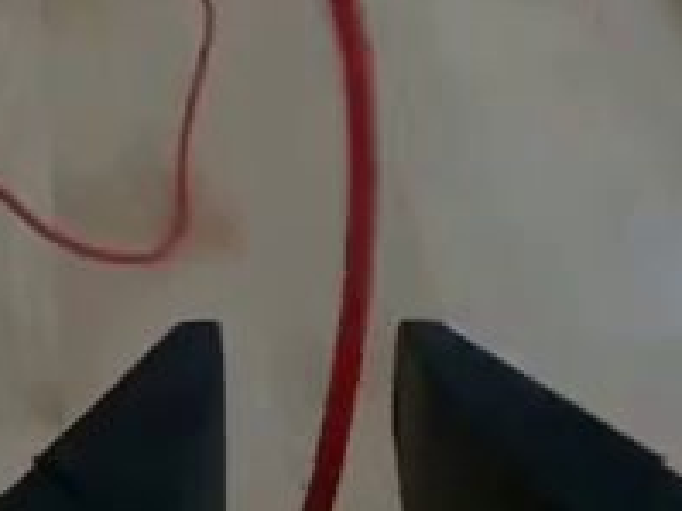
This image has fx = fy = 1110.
Say the depth of the spot at pixel 227,193. Answer: The depth is 26.5 cm.
distance camera the spot at pixel 646,396 Answer: Maybe 25.9 cm.
Using depth, how far is the spot at pixel 251,262 from the spot at pixel 649,272? Answer: Looks like 9.9 cm.
Please tell me the depth of the spot at pixel 320,156 as seen from the camera. Answer: Looks like 28.1 cm.
For this image, determine the depth of the spot at pixel 430,111. Answer: Depth: 30.2 cm.
